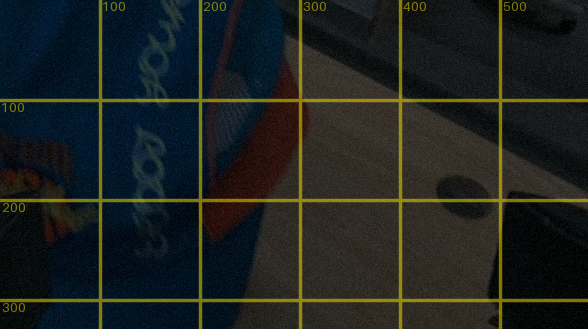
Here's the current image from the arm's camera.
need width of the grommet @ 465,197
around 5 centimetres

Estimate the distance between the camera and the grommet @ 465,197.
around 44 centimetres

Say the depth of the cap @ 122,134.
around 18 centimetres

